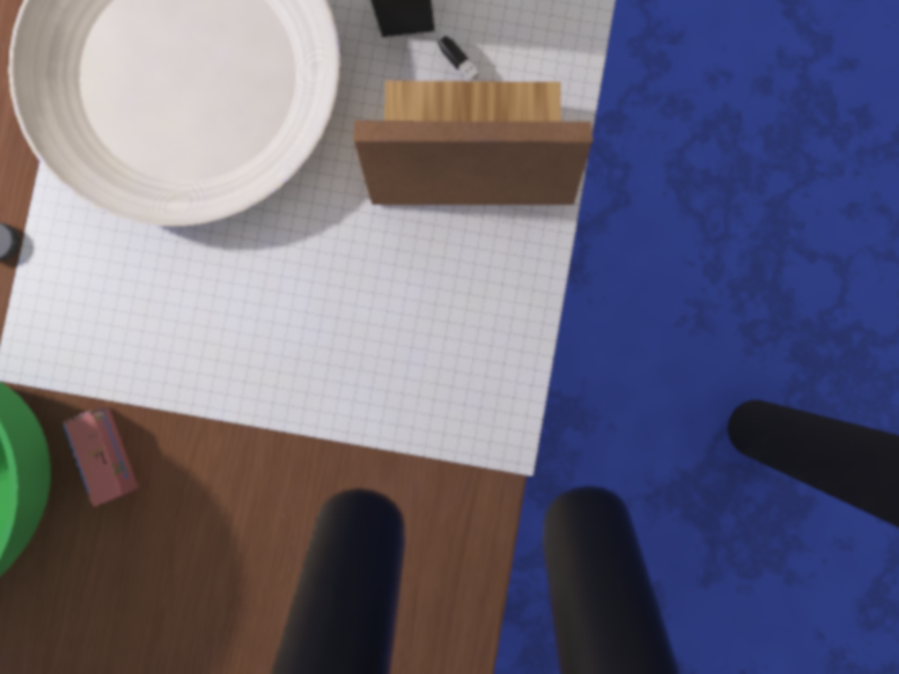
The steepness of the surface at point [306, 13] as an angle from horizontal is 36 degrees.
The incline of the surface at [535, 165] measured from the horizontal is 73 degrees.
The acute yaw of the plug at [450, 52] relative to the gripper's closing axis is 50 degrees.
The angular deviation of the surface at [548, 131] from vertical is 73 degrees.
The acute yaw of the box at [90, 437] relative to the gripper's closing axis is 69 degrees.
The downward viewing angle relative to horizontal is 88 degrees.
